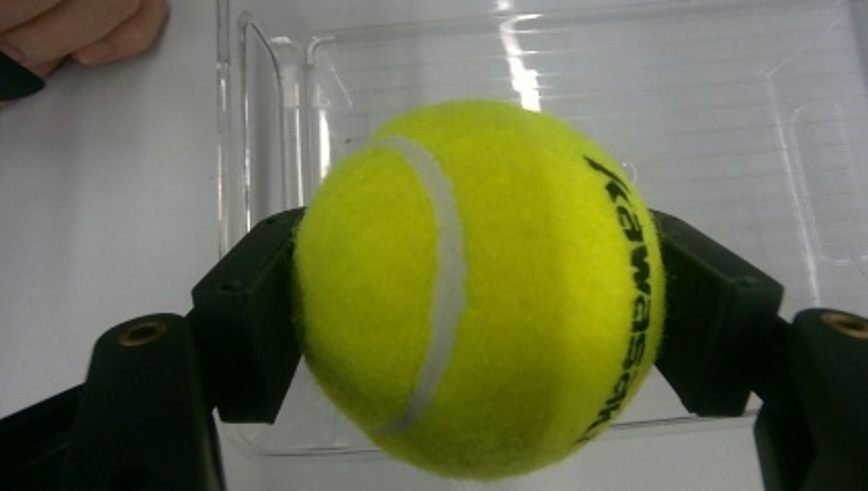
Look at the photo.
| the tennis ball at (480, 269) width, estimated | 2.5 inches |
